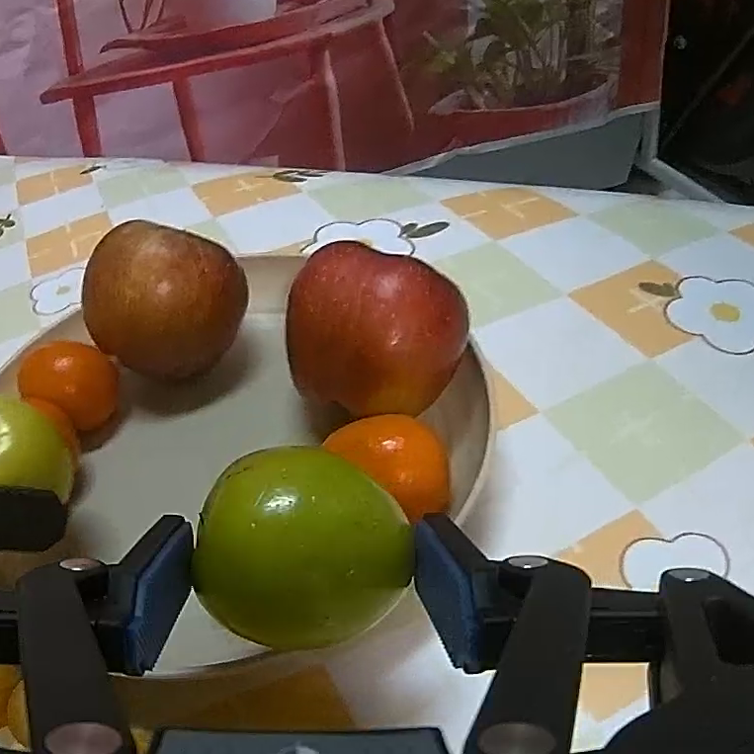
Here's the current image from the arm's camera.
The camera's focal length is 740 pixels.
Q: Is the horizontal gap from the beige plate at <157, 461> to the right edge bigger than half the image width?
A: yes
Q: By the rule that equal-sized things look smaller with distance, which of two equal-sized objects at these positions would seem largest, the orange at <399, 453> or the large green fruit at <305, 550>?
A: the large green fruit
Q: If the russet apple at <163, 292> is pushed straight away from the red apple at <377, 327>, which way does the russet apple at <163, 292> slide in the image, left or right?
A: left
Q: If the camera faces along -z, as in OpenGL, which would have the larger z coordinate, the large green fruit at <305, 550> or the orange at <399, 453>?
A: the large green fruit
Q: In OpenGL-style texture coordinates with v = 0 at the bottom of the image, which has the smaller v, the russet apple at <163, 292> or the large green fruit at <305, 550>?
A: the large green fruit
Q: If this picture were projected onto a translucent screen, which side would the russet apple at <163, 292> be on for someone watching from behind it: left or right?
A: right
